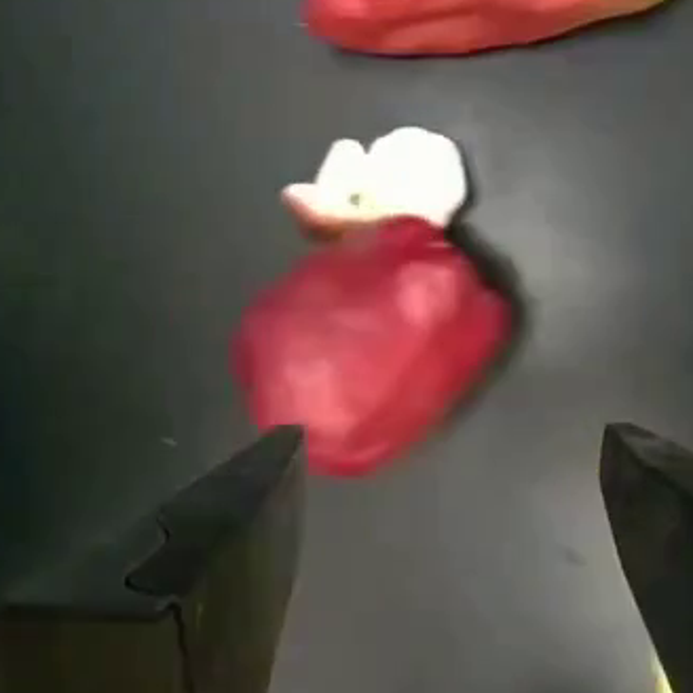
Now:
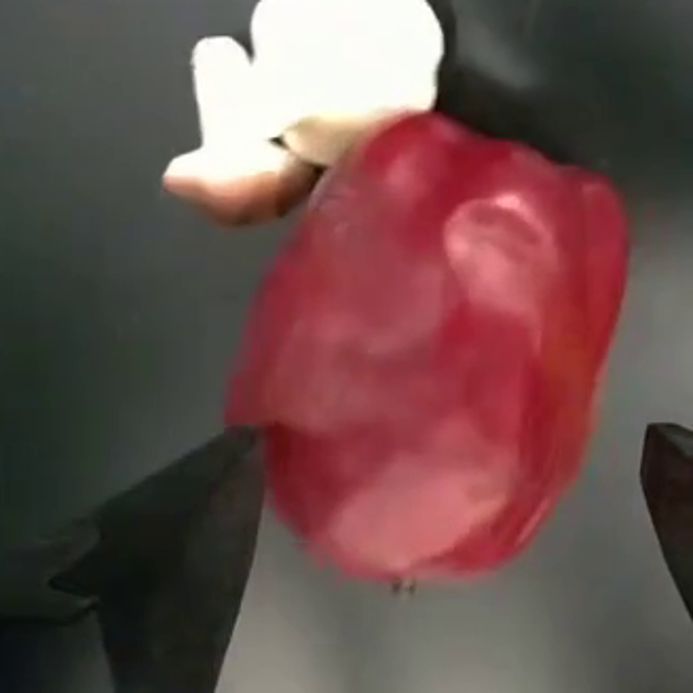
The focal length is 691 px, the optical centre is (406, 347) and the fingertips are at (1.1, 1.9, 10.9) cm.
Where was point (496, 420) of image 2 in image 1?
[378, 375]
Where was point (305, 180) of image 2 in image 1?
[353, 226]
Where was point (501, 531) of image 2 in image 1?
[351, 439]
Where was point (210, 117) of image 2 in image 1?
[326, 173]
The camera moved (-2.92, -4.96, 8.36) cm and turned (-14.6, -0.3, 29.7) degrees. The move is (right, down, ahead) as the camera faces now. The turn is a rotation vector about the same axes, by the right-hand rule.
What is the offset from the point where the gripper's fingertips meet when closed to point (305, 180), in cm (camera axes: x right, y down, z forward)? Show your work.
In image 1: (353, 226)
Lens distortion: small
Without the rotation = (353, 226) rotated by (14.6, 0.3, -29.7) degrees = (249, 86)
Parallax in y = 86 − 180 = -94 px
Pixels from centre = 86 − 347 = -261 px
Depth = (focal length × move down − pixels from centre × move ahead) / parallax = (691 × (-4.96) − (-261) × 8.36) / (-94) = (-3427.36 − (-2181.96)) / (-94) = -1245.4 / (-94) = 13.2 cm
Right of the camera = (x − centre x) × depth / focal length = (305 − 406) × 13.2 / 691 = -1.9 cm
Down from the camera = (y − centre y) × depth / focal length = (180 − 347) × 13.2 / 691 = -3.2 cm
Offset = (right, down, depth) − fingertips = (-1.9, -3.2, 13.2) − (1.1, 1.9, 10.9) = (-3.0, -5.1, 2.3) cm
Between the fingers? no
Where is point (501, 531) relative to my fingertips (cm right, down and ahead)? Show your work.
In image 1: (351, 439)
Lens distortion: small
Without the rotation = (351, 439) rotated by (14.6, 0.3, -29.7) degrees = (363, 284)
Parallax in y = 284 − 531 = -247 px
Pixels from centre = 284 − 347 = -63 px
Depth = (focal length × move down − pixels from centre × move ahead) / parallax = (691 × (-4.96) − (-63) × 8.36) / (-247) = (-3427.36 − (-526.68)) / (-247) = -2900.68 / (-247) = 11.7 cm
Right of the camera = (x − centre x) × depth / focal length = (501 − 406) × 11.7 / 691 = 1.6 cm
Down from the camera = (y − centre y) × depth / focal length = (531 − 347) × 11.7 / 691 = 3.1 cm
Offset = (right, down, depth) − fingertips = (1.6, 3.1, 11.7) − (1.1, 1.9, 10.9) = (0.5, 1.2, 0.8) cm
Between the fingers? maybe
